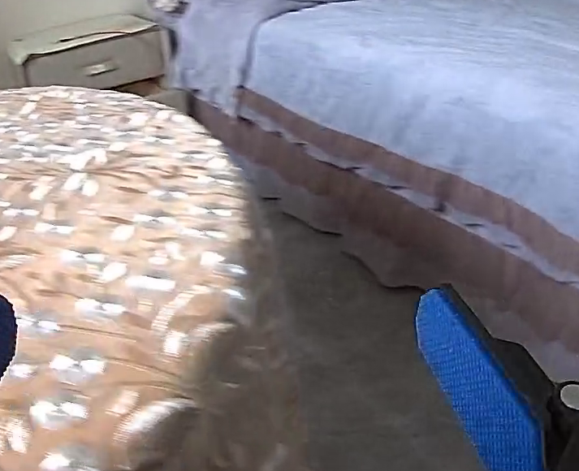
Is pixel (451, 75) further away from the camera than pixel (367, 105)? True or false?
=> False
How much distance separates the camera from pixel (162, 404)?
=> Depth: 20.8 cm.
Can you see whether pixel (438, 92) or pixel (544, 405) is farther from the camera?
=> My answer is pixel (438, 92).
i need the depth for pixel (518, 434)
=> Around 7.4 cm.
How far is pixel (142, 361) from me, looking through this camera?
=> 22.7 cm or so.
